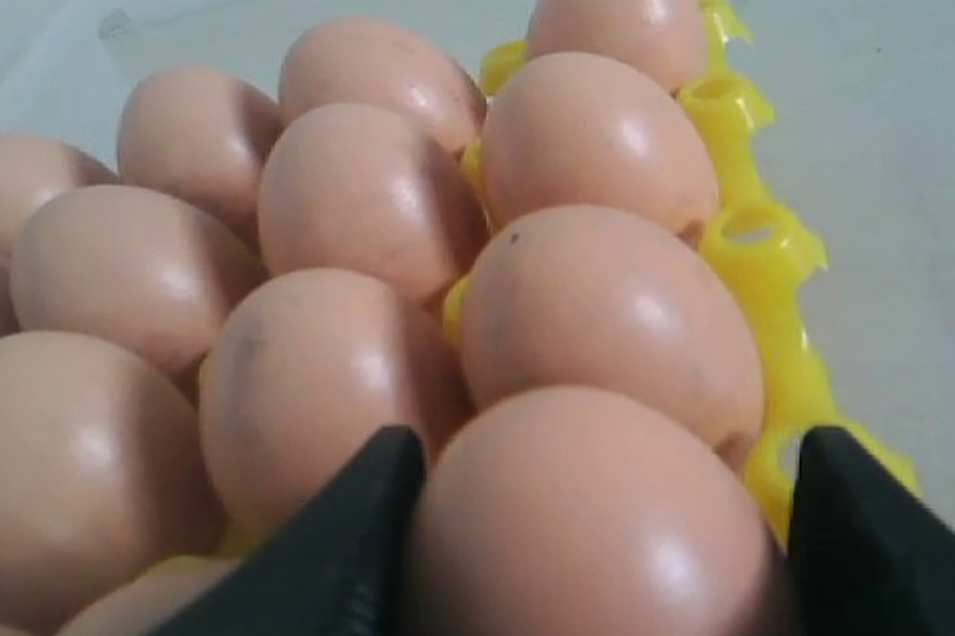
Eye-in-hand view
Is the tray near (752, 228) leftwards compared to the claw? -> nope
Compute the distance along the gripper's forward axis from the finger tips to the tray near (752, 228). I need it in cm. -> 4.7 cm
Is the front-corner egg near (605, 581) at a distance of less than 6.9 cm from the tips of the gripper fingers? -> yep
